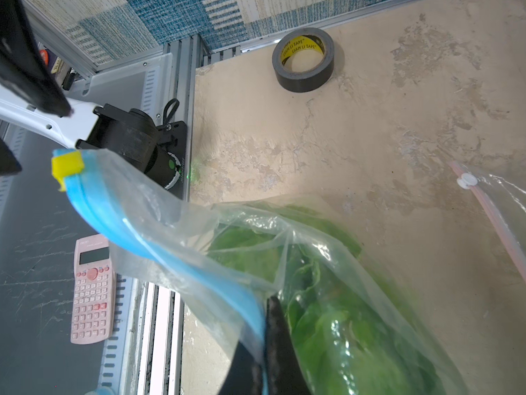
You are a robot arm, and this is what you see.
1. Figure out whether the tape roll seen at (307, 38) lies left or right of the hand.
My answer: right.
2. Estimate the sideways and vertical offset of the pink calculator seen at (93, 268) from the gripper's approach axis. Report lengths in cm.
It's 28.6 cm to the left and 20.7 cm down.
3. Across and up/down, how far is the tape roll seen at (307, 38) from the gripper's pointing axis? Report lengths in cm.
The alignment correction needed for the tape roll seen at (307, 38) in the tool frame is 7.5 cm to the right and 11.5 cm up.
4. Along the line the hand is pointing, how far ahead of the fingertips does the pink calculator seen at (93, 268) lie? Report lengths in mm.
Approx. 226 mm.
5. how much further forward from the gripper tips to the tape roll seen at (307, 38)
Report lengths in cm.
About 42.5 cm along the axis.
